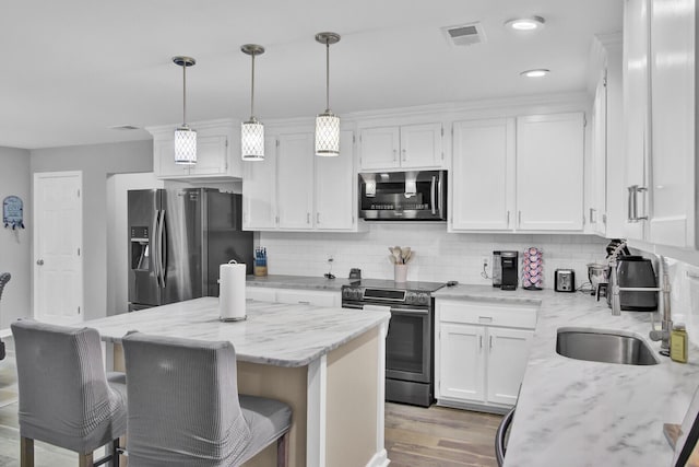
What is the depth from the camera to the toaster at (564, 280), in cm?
417.2
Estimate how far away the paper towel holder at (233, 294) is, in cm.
274.6
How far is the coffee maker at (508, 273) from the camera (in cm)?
429.7
